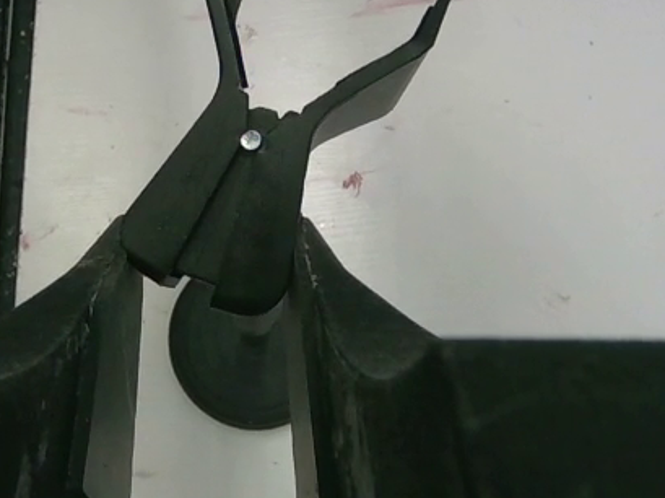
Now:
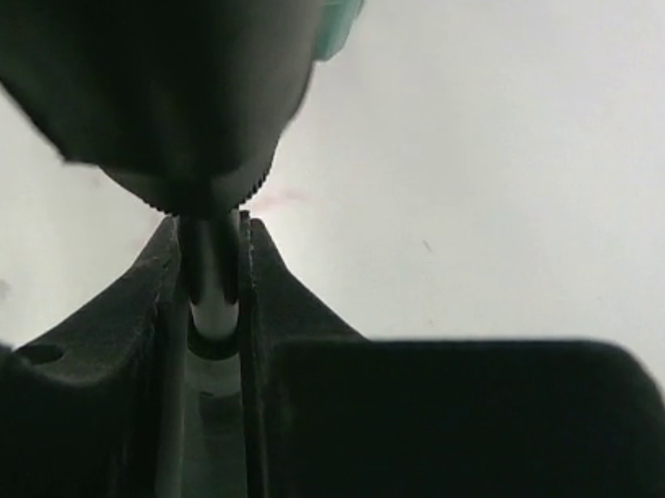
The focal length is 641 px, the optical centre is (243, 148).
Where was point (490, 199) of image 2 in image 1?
[645, 15]
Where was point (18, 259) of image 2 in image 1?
[262, 13]
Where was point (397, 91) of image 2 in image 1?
out of view
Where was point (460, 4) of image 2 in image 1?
out of view
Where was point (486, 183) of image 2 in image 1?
[644, 3]
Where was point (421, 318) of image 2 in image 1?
[580, 91]
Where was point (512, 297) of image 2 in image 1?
[655, 86]
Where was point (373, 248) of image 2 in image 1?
[545, 38]
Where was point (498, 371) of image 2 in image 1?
on the gripper
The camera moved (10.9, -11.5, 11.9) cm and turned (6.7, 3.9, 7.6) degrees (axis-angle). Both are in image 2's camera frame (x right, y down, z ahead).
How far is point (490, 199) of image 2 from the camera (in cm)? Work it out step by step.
Same point in image 1: (645, 15)
Lens distortion: small
Corrected for the turn = (645, 15) rotated by (-6.7, -3.9, -7.6) degrees = (564, 49)
Disparity in y = 49 - 199 = -150 px
Pixels from centre = 49 - 148 = -99 px
Depth = (focal length · move down - pixels from centre · move ahead) / disparity = (641 · (-11.5) - (-99) · 11.9) / (-150) = (-7371.5 - (-1178.1)) / (-150) = -6193.4 / (-150) = 41.3 cm
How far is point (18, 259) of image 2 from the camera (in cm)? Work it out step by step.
Same point in image 1: (262, 13)
Lens distortion: small
Corrected for the turn = (262, 13) rotated by (-6.7, -3.9, -7.6) degrees = (206, 91)
Disparity in x = 206 - 18 = 188 px
Pixels from centre = 206 - 243 = -37 px
Depth = (focal length · move right - pixels from centre · move ahead) / disparity = (641 · 10.9 - (-37) · 11.9) / 188 = (6986.9 - (-440.3)) / 188 = 7427.2 / 188 = 39.5 cm
